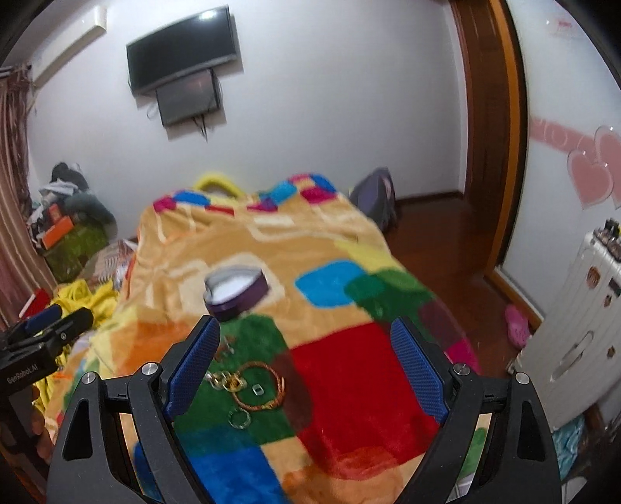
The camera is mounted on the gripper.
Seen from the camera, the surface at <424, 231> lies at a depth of 1522 mm.
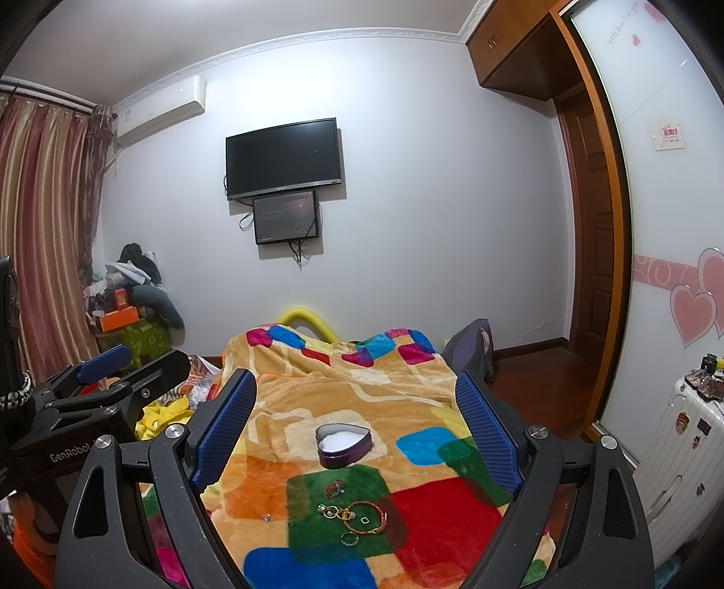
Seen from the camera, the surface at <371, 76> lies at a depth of 1446 mm.
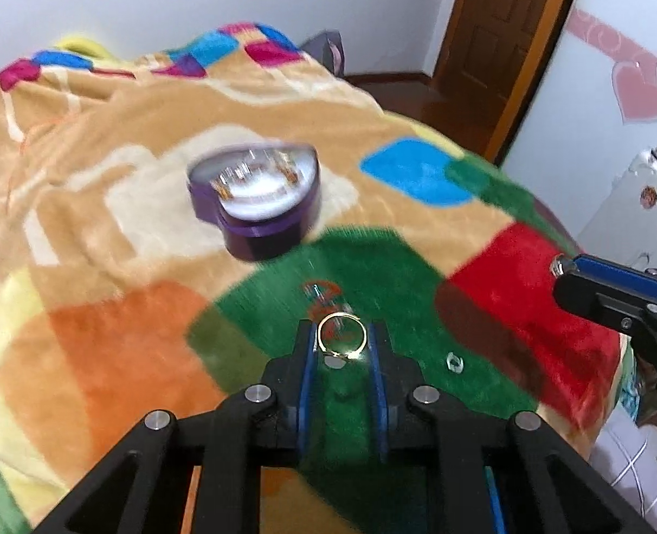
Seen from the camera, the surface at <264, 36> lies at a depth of 627 mm.
